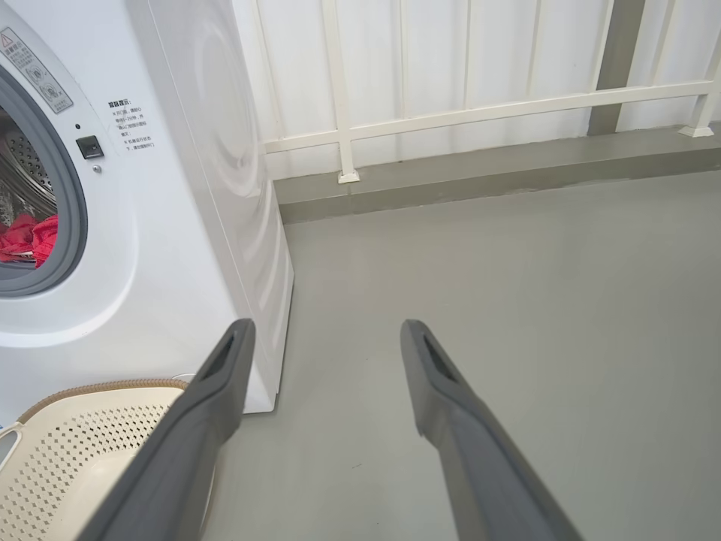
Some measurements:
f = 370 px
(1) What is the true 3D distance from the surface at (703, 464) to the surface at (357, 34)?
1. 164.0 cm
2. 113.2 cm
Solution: 2. 113.2 cm
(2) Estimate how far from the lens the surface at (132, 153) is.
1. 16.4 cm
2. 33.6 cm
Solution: 2. 33.6 cm
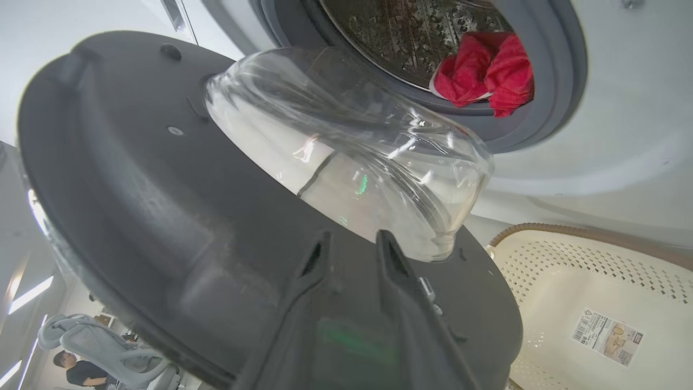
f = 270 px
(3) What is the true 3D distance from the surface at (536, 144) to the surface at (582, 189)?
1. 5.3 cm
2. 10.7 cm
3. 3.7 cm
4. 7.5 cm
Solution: 4. 7.5 cm
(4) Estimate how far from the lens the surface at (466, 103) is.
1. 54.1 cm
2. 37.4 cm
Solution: 2. 37.4 cm
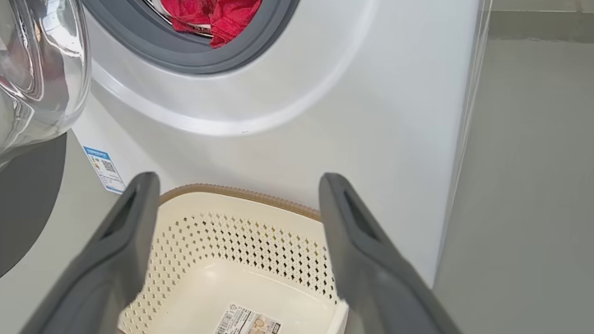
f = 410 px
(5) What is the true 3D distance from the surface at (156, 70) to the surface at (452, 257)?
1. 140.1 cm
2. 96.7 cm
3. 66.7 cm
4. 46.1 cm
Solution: 4. 46.1 cm
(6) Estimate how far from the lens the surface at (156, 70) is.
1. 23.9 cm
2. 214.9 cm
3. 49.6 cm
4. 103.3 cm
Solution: 3. 49.6 cm
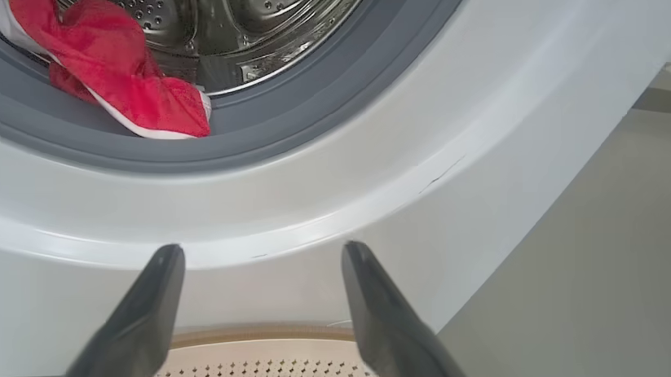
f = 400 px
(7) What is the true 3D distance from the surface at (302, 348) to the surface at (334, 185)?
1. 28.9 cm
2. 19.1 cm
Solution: 2. 19.1 cm
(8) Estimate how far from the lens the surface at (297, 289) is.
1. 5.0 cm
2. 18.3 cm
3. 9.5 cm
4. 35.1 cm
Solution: 4. 35.1 cm
